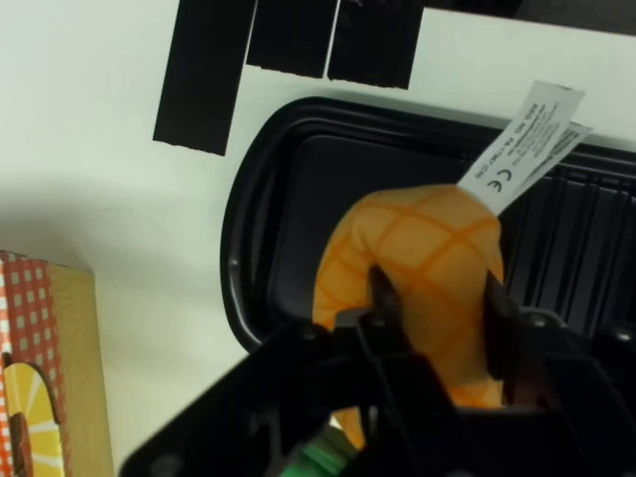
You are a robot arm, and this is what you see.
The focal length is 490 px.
The z-distance from the camera to pixel (469, 130) is 26.0 centimeters.
The distance from the camera to pixel (154, 270) comes out to 32.4 centimeters.
The camera is separated from pixel (48, 312) by 26.9 centimeters.
Pixel (103, 297) is at a depth of 33.2 centimeters.
As the crow flies, pixel (103, 297) to pixel (469, 130) is 25.6 centimeters.
Measured from the camera, pixel (257, 342) is 28.3 centimeters away.
The depth of pixel (344, 164) is 29.5 centimeters.
From where the picture was taken, pixel (399, 135) is about 27.1 centimeters away.
